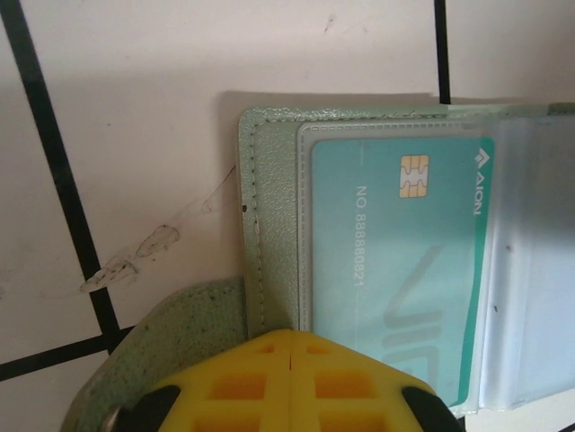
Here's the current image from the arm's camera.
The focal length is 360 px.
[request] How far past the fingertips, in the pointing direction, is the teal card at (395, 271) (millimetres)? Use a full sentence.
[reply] In the pointing direction, the distance still to close between the jaws and the teal card at (395, 271) is 11 mm.
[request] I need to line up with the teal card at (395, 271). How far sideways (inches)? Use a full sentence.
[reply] The lateral shift required before the jaws line up with the teal card at (395, 271) is 1.1 in right.
